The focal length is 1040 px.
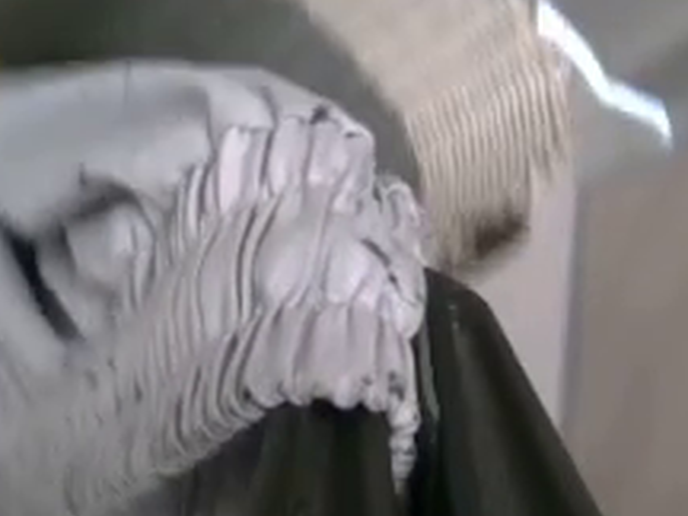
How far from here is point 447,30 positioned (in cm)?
81.8

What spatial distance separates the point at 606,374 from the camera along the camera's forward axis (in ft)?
4.267

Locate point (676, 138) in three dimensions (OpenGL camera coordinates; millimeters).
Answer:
(512, 182, -1632)

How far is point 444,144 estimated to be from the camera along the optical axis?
856mm

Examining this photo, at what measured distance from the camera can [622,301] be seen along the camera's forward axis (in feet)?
4.409

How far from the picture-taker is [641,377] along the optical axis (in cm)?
125.9

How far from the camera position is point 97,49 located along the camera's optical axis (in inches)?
33.67

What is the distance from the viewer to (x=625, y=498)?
1.184 metres

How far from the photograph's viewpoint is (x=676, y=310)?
1277mm

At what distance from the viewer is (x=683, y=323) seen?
1.258 m
